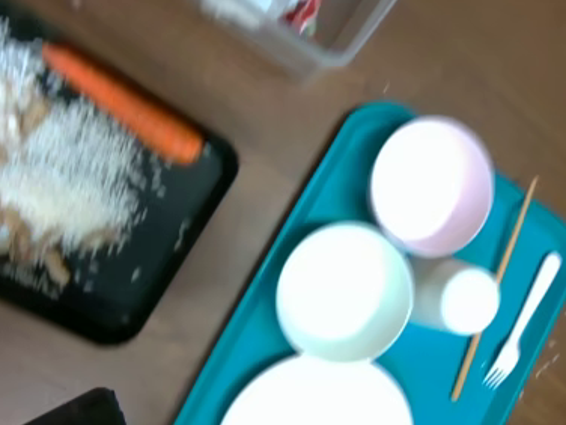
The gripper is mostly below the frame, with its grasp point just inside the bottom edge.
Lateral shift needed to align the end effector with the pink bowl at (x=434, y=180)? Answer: right: 0.075 m
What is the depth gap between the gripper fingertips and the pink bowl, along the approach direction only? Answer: approximately 0.383 m
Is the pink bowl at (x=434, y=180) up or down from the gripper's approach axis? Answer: down
